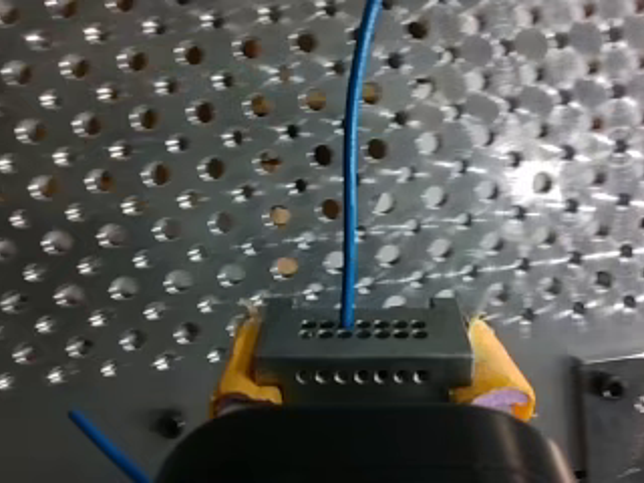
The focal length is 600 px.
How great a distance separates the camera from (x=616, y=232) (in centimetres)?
22.6

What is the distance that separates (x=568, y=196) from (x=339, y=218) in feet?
0.285

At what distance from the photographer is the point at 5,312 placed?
23.0cm

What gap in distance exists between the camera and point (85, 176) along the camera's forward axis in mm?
223

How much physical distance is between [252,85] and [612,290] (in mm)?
156

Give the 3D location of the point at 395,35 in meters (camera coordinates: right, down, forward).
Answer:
(0.026, -0.073, 0.217)

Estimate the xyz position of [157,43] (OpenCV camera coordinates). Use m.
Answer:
(-0.057, -0.069, 0.217)

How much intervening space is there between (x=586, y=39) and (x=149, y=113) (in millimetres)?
159

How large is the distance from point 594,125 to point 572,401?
107 millimetres

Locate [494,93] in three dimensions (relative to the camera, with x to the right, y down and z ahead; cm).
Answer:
(6.3, -5.4, 21.9)

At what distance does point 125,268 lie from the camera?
0.228 m

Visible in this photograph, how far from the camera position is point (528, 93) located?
219mm

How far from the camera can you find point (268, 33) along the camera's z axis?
216mm

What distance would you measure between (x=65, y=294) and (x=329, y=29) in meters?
0.136

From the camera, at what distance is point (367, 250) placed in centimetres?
22.7

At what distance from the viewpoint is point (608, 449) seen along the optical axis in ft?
0.768

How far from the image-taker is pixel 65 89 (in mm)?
219
